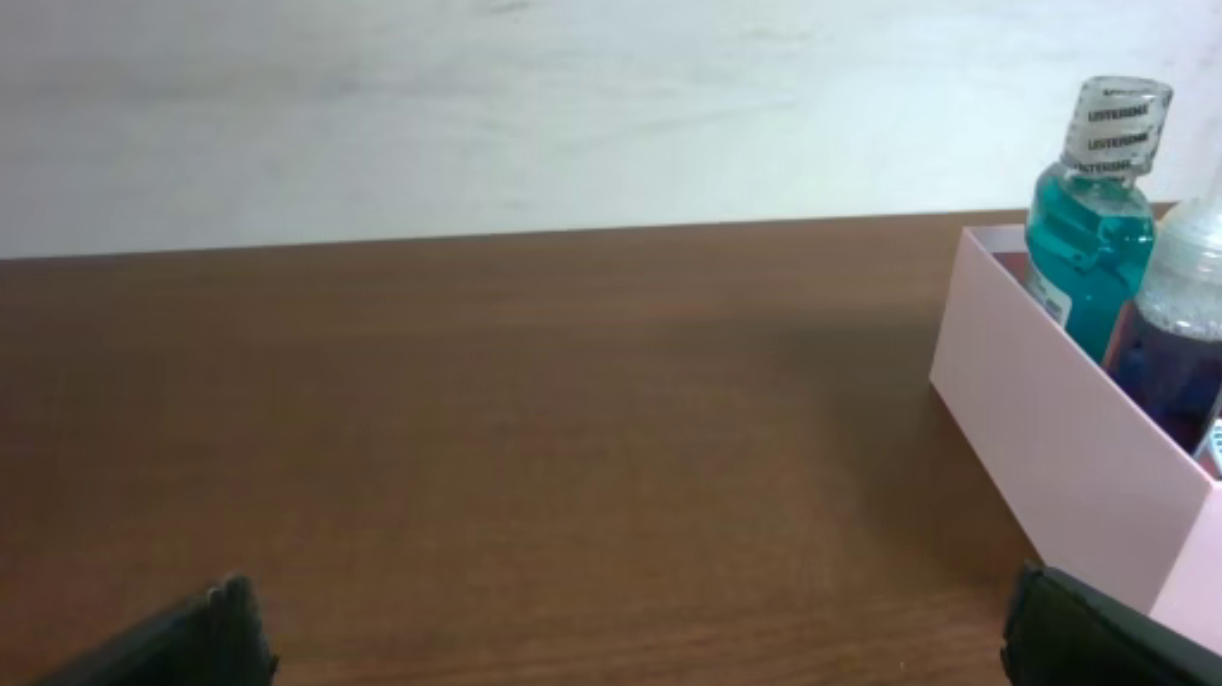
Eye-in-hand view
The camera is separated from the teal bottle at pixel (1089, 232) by 11.9 in.
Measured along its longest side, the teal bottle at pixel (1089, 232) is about 3.9 in.
